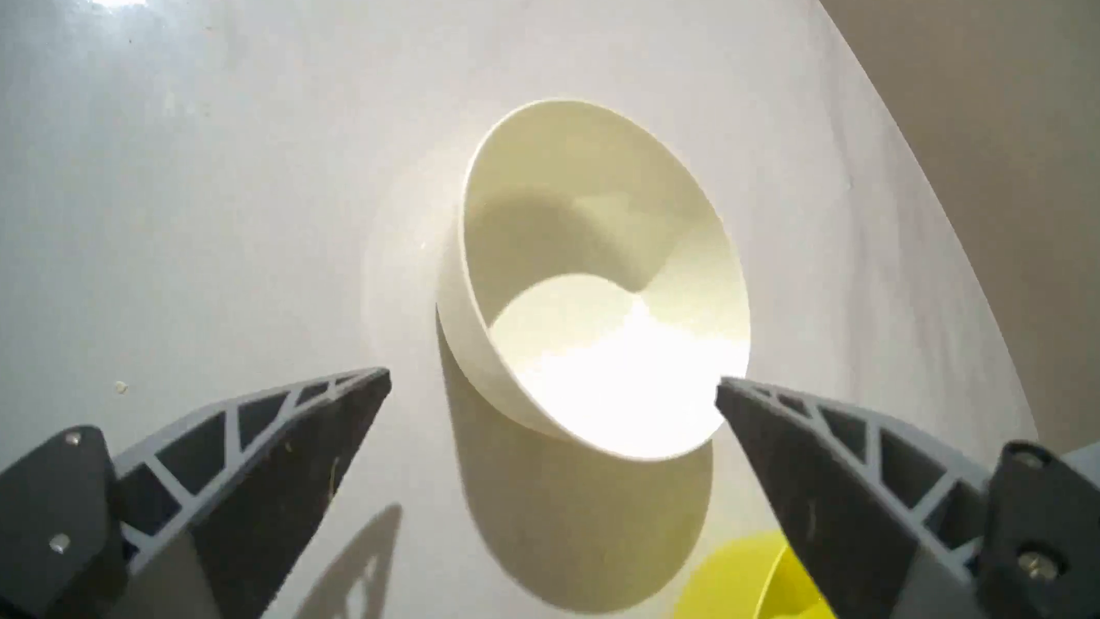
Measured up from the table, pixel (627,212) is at two centimetres.
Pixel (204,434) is six centimetres above the table.
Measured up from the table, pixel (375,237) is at zero centimetres.
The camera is fifteen centimetres above the table.
